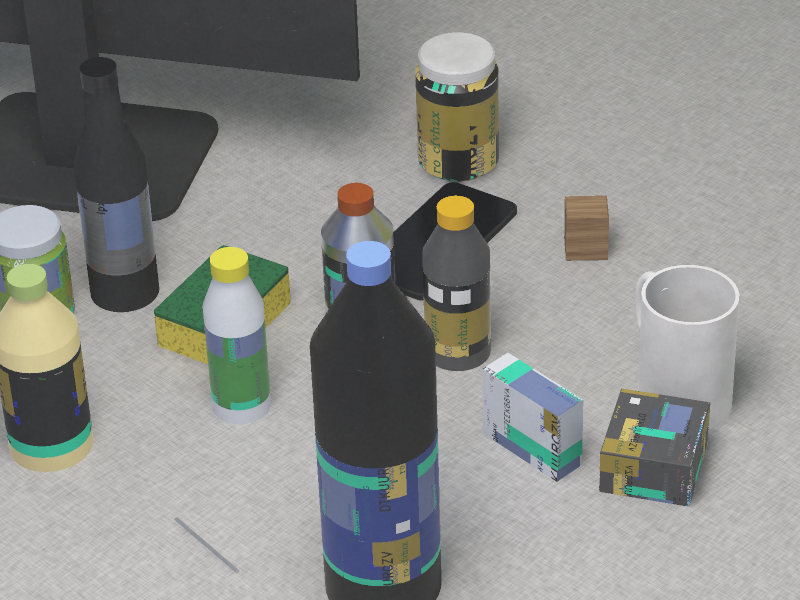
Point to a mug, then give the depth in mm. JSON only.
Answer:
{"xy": [688, 335], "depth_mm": 1989}

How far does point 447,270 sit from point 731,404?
255mm

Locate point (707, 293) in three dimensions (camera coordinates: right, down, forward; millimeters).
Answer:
(247, -5, 2050)

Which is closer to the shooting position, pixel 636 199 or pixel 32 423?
pixel 32 423

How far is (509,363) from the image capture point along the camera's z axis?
79.44 inches

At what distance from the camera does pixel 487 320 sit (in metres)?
2.11

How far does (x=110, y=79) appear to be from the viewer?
6.800ft

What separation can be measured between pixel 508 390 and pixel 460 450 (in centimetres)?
7.4

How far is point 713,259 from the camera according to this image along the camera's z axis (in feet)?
7.32

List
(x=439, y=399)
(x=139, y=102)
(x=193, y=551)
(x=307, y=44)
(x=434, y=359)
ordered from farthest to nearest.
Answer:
(x=139, y=102) → (x=307, y=44) → (x=439, y=399) → (x=193, y=551) → (x=434, y=359)

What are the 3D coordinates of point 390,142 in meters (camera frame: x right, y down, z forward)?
(-0.009, -0.148, 2.388)

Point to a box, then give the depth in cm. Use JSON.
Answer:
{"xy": [532, 416], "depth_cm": 199.2}

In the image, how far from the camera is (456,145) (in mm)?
2303

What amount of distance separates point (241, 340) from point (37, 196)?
1.250ft

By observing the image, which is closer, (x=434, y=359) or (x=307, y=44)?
(x=434, y=359)

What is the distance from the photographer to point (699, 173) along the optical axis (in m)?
2.33

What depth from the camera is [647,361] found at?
6.660ft

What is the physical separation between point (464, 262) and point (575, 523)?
0.23 m

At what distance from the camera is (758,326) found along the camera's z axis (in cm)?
215.6
